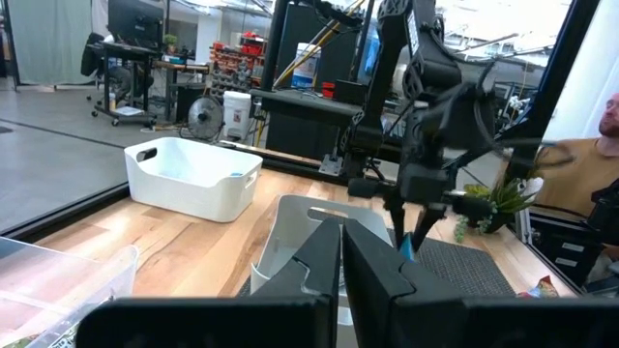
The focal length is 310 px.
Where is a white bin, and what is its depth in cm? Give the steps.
Position in the image: (218, 196)
Edge pixels: (126, 162), (254, 192)
Span in pixels = √((254 - 126)² + (192 - 162)²) = 131 px
True span ≈ 25.0 cm
Distance from the camera = focal length × true span / span in pixels = 310 × 25.0 / 131 = 59.2 cm
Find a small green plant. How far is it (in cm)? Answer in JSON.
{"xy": [508, 202], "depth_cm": 76.4}
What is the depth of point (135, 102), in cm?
413.2
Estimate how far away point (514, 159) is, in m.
0.876
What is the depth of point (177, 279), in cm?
42.9
